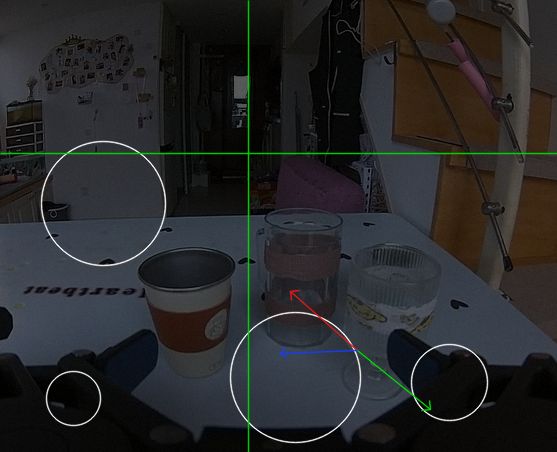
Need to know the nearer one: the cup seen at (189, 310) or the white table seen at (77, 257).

the cup

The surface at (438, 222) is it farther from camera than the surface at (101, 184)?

no

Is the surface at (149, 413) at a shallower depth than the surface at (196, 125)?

yes

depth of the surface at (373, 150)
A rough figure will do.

93 centimetres

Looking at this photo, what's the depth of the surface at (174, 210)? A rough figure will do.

330 centimetres

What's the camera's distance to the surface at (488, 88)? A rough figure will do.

46 centimetres

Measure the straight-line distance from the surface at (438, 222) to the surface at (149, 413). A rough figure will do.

66 centimetres

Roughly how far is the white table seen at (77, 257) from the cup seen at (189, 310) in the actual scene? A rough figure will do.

38 centimetres

